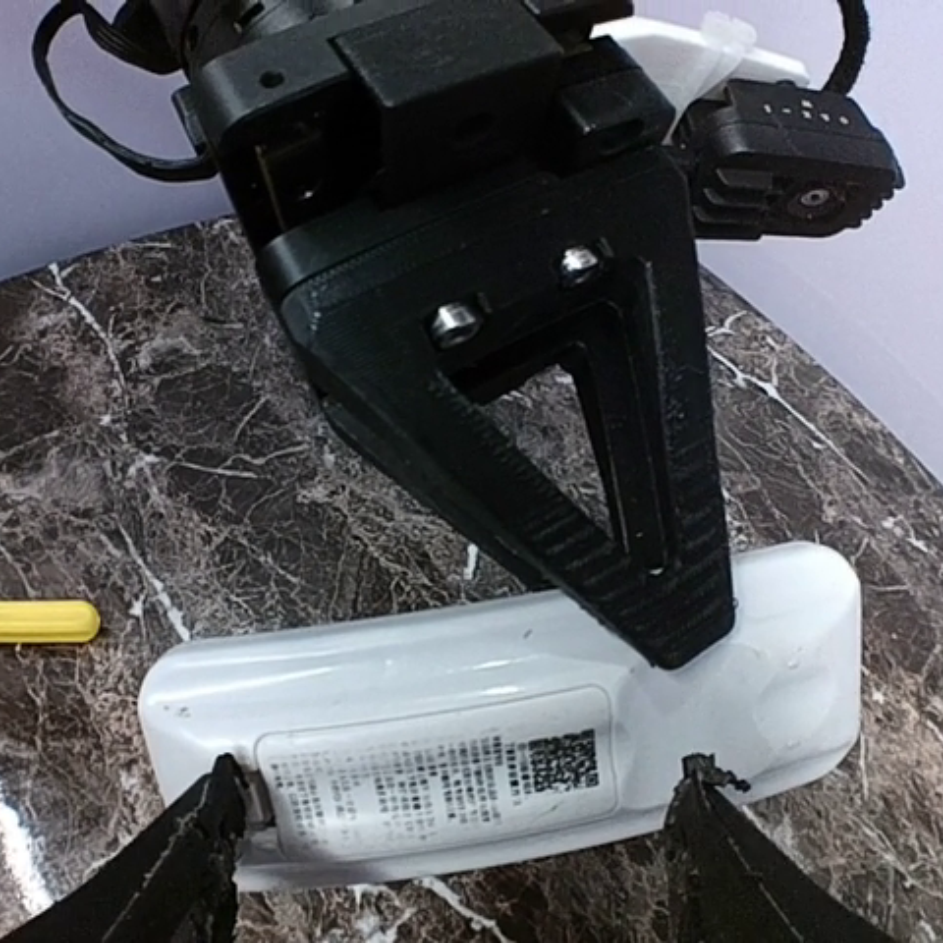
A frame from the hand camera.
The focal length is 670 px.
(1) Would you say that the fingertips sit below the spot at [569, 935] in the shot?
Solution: No
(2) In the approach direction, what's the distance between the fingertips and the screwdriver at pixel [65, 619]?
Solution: 14.2 centimeters
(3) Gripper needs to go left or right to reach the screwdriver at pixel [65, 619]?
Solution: Left
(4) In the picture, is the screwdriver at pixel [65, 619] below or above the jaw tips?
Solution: Above
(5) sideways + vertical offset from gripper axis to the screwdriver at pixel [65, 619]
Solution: Left by 17.0 centimeters and down by 8.2 centimeters
